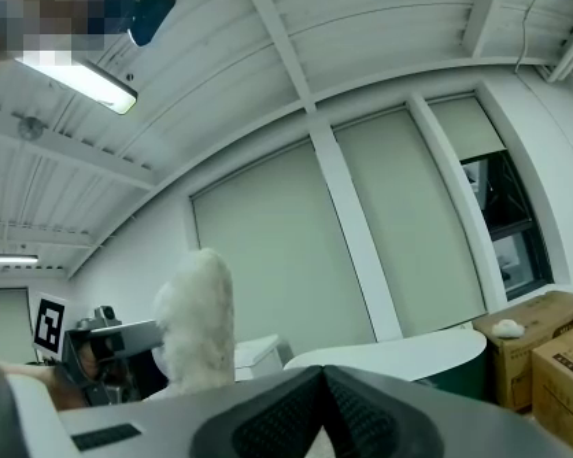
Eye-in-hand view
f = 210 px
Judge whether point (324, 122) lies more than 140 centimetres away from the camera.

Yes

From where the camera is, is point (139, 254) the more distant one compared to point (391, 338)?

Yes

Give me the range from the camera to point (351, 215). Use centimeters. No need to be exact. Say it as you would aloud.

One hundred fifty-seven centimetres

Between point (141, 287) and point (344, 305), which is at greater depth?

Point (141, 287)

